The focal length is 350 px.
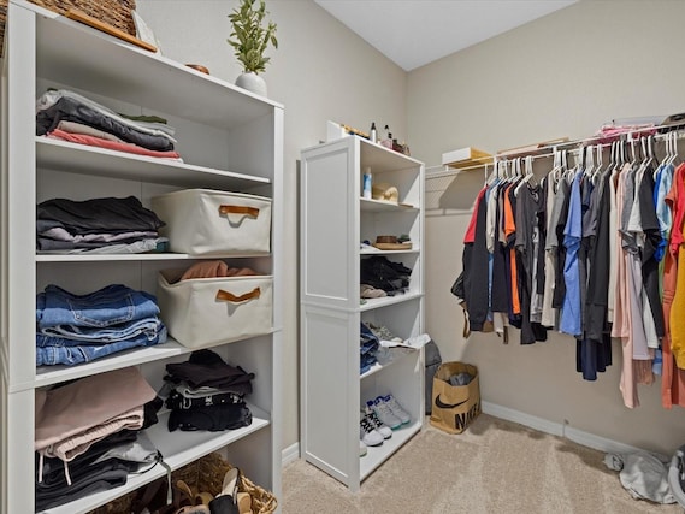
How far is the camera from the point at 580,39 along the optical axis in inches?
84.6

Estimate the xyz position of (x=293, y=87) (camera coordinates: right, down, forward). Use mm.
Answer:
(-284, -977, 2029)

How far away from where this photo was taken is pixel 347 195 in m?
1.77

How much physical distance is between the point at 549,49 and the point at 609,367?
6.62 feet

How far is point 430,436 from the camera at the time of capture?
2259 mm

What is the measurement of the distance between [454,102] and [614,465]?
2.51 m

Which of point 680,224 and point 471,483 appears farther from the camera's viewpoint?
point 471,483

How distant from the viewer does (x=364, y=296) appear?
2064 mm

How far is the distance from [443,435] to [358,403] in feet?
2.80

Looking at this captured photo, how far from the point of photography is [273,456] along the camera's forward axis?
143 cm

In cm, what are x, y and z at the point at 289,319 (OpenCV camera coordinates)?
(-31, 36, 204)

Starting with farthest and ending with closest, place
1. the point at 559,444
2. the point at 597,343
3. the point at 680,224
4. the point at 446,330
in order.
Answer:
the point at 446,330
the point at 559,444
the point at 597,343
the point at 680,224

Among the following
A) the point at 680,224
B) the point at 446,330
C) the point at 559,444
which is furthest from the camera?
the point at 446,330

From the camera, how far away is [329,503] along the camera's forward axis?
1681 millimetres

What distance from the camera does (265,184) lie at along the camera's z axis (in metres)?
1.46

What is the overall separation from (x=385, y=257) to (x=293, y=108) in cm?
111

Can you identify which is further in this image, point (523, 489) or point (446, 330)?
point (446, 330)

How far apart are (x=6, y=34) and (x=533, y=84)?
2.63 meters

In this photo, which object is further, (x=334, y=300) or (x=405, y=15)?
(x=405, y=15)

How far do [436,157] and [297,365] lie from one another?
1.89 metres

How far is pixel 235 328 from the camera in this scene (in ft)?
4.19

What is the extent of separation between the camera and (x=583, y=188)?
5.91 ft

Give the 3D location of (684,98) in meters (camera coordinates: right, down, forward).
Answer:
(1.80, -0.84, 1.84)
